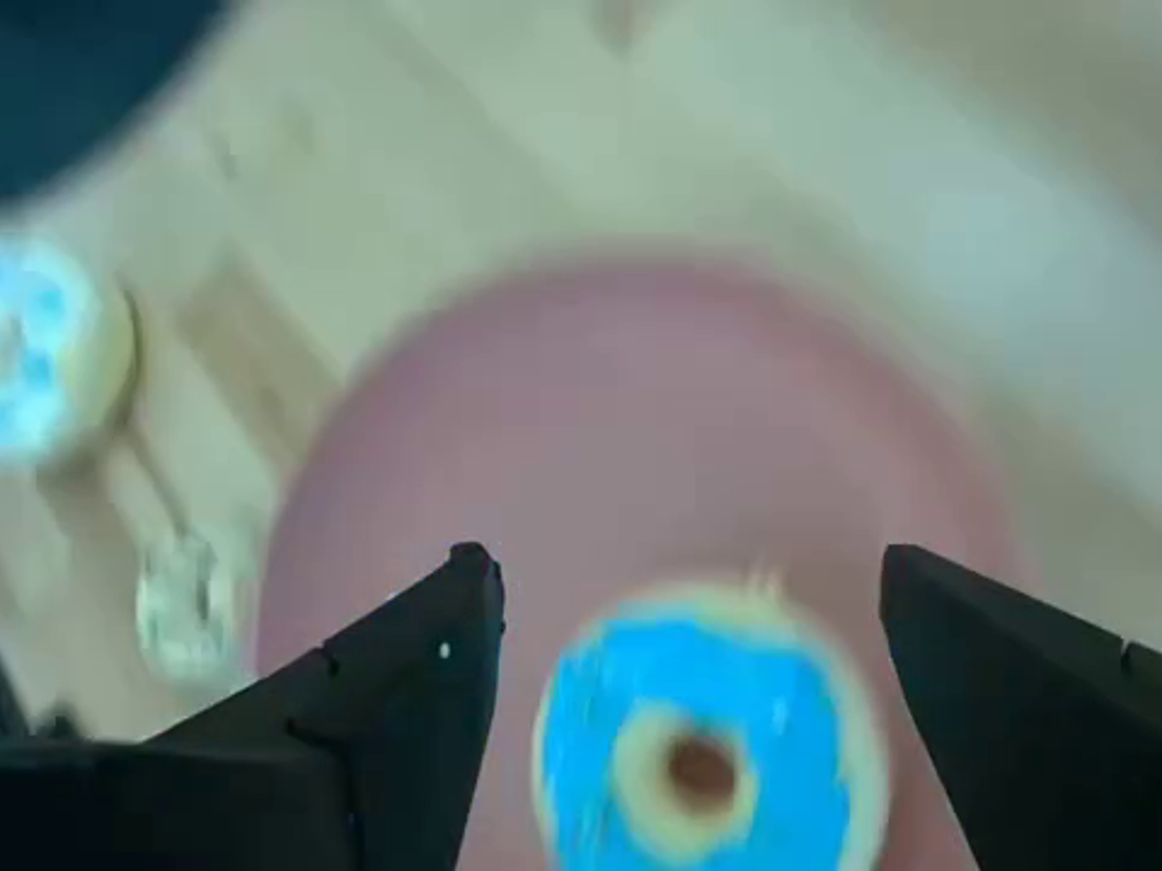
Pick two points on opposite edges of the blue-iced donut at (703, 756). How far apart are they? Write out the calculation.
Real size ≈ 6.9 cm
Opposite edges: (538, 728), (870, 728)
Size in the image = 870 - 538 = 332 px
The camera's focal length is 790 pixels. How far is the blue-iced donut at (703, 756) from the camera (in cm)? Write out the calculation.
Depth = focal length × real size / size in the image = 790 × 6.9 / 332 = 16.4 cm
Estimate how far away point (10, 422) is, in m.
0.267
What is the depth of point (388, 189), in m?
0.259
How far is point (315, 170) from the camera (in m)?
0.271
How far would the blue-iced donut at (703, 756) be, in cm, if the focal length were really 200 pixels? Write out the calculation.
Depth = focal length × real size / size in the image = 200 × 6.9 / 332 = 4.2 cm
